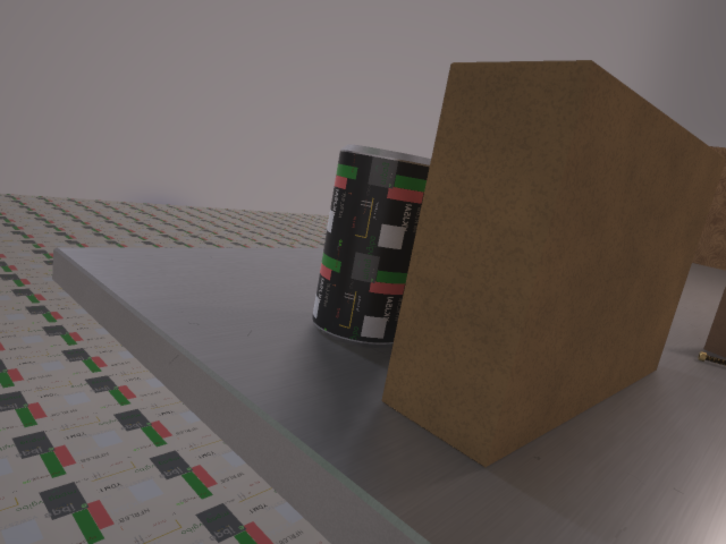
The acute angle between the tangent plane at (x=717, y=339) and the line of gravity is 0 deg.
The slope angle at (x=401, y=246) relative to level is 90 deg.
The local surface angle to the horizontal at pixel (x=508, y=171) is 90 deg.
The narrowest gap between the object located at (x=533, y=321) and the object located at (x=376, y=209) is 47 millimetres.
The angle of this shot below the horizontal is 12 deg.
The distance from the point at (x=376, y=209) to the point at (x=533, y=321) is 126 millimetres.
